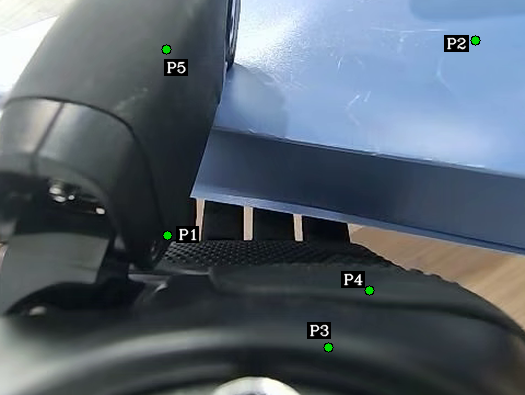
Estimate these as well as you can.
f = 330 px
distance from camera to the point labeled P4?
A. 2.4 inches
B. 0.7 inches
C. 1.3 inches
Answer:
A. 2.4 inches
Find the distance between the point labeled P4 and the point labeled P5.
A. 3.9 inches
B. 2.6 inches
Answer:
B. 2.6 inches
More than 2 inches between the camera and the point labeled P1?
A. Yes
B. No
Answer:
A. Yes
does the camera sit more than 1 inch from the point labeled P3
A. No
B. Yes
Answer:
B. Yes
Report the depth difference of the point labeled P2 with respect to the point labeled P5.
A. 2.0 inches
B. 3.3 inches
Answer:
A. 2.0 inches
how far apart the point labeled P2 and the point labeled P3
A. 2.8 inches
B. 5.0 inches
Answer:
B. 5.0 inches
